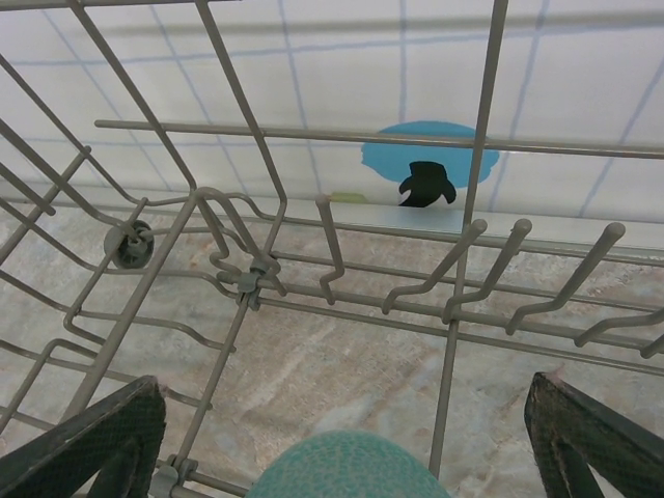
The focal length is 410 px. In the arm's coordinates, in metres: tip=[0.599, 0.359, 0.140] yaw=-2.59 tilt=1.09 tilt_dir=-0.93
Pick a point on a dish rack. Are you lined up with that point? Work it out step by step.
Dish rack: pixel (132, 248)
Spot straight below the gripper: (389, 472)
Gap right in the image ≈ -0.157 m
Gap up in the image ≈ 0.130 m
Image right, in the arm's axes = (cos(yaw), sin(yaw)) = (cos(-2.59), sin(-2.59)) = (-0.852, -0.524)
Image up, in the arm's axes = (-sin(yaw), cos(yaw)) = (0.524, -0.852)
Move = gap right × image right + gap up × image up = -0.157 × (-0.852, -0.524) + 0.130 × (0.524, -0.852) = (0.202, -0.028) m
New position = tip + move = (0.599, 0.359) + (0.202, -0.028) = (0.801, 0.331) m
Length of the move = √(0.202² + (-0.028)²) = 0.204 m
Lined up (within 0.02 m)? 0.204 ≥ 0.02, so no
